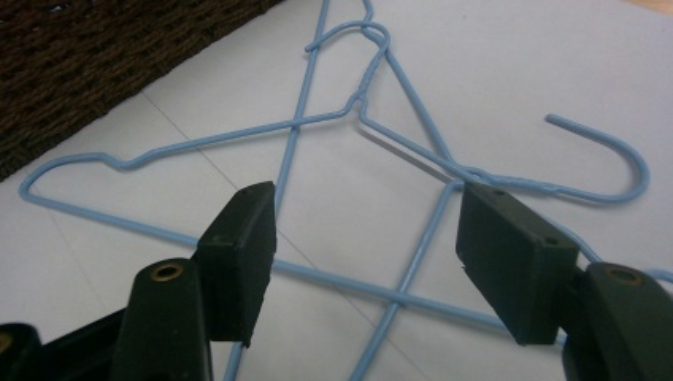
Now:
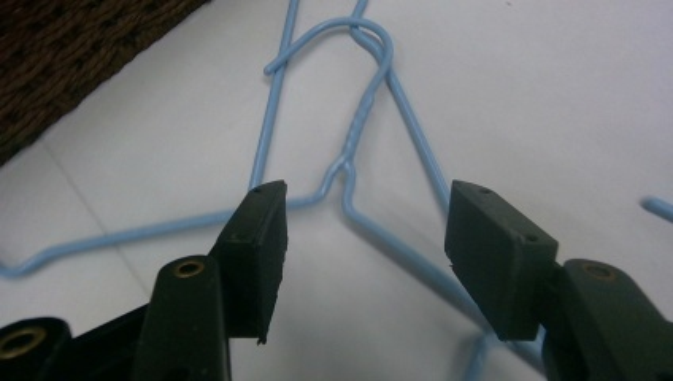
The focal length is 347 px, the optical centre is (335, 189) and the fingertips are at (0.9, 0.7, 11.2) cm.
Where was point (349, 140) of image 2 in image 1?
[363, 82]
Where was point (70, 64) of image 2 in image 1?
[173, 41]
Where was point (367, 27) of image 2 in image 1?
[373, 27]
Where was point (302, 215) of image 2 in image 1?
[329, 128]
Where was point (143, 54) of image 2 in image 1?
[216, 43]
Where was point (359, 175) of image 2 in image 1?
[370, 104]
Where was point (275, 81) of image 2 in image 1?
[311, 57]
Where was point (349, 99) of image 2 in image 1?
[362, 66]
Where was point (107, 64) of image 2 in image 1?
[193, 45]
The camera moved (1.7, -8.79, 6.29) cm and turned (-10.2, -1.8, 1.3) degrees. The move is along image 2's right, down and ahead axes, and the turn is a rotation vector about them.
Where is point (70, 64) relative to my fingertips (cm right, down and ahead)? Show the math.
Match in image 1: (173, 41)
Lens distortion: small
Corrected for the turn = (173, 41) rotated by (10.2, 1.8, -1.3) degrees = (167, -32)
Disparity in x = 167 - 70 = 97 px
Pixels from centre = 167 - 335 = -168 px
Depth = (focal length · move right - pixels from centre · move ahead) / disparity = (347 · 1.7 - (-168) · 6.29) / 97 = (589.9 - (-1056.72)) / 97 = 1646.62 / 97 = 17.0 cm
Right of the camera ≈ -13.2 cm
Down from the camera ≈ -6.2 cm
From the fingertips = (right, down, depth) - fingertips = (-13.2, -6.2, 17.0) - (0.9, 0.7, 11.2) = (-14.1, -6.9, 5.8) cm
Between the fingers? no
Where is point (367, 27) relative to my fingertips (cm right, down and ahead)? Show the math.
Match in image 1: (373, 27)
Lens distortion: small
Corrected for the turn = (373, 27) rotated by (10.2, 1.8, -1.3) degrees = (384, -58)
Disparity in y = -58 - 27 = -85 px
Pixels from centre = -58 - 189 = -247 px
Depth = (focal length · move down - pixels from centre · move ahead) / disparity = (347 · (-8.79) - (-247) · 6.29) / (-85) = (-3050.13 - (-1553.63)) / (-85) = -1496.5 / (-85) = 17.6 cm
Right of the camera = (x - centre x) · depth / focal length = (367 - 335) · 17.6 / 347 = 1.6 cm
Down from the camera = (y - centre y) · depth / focal length = (27 - 189) · 17.6 / 347 = -8.2 cm
From the fingertips = (right, down, depth) - fingertips = (1.6, -8.2, 17.6) - (0.9, 0.7, 11.2) = (0.7, -8.9, 6.4) cm
Between the fingers? no
